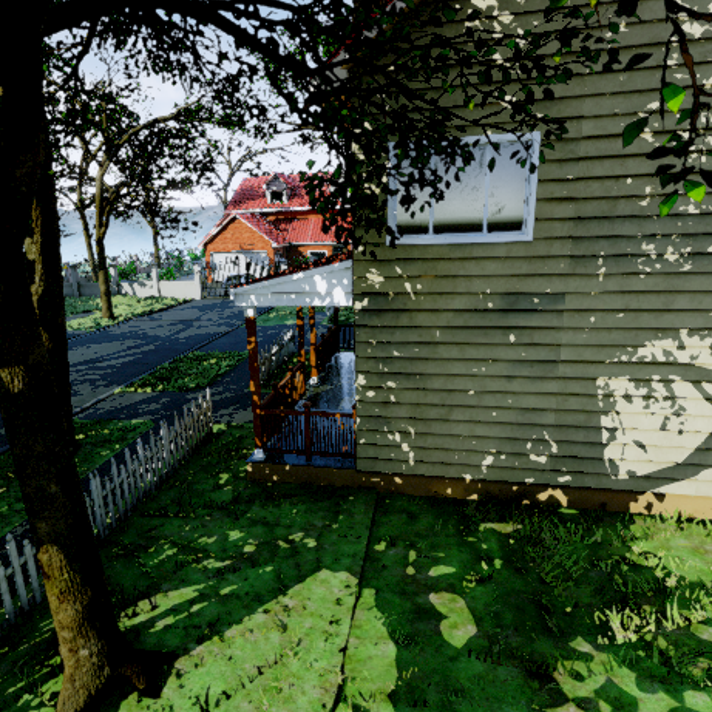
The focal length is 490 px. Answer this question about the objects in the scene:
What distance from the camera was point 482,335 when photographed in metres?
7.54

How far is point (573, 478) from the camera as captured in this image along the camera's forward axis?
25.9ft

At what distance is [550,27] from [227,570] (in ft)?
26.6

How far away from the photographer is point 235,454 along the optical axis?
9885 mm

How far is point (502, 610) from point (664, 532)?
3149 millimetres

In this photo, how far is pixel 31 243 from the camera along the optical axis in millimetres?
9137

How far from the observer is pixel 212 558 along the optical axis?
6694 millimetres

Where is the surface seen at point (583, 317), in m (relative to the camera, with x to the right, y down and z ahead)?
(3.17, -0.55, 7.28)

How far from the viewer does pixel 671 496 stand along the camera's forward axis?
25.5 feet

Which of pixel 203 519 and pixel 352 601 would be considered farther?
pixel 203 519

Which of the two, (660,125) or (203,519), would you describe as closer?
(660,125)

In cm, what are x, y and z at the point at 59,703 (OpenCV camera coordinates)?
(-276, 322, 434)

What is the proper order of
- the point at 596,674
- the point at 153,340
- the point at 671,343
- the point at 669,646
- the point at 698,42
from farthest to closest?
the point at 153,340 > the point at 671,343 > the point at 698,42 > the point at 669,646 > the point at 596,674

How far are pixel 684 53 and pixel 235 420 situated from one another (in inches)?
430

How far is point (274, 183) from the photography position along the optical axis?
4475cm

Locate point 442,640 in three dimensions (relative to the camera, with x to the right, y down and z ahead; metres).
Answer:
(0.92, 3.09, 5.45)

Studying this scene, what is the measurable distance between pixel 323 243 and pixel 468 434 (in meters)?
37.2

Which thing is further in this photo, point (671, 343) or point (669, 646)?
point (671, 343)

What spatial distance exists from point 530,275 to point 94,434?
9.91 meters

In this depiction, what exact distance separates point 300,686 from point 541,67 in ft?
19.3

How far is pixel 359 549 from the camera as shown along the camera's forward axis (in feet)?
22.6

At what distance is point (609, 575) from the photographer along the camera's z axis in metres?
6.48

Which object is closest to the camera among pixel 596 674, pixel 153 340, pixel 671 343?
pixel 596 674
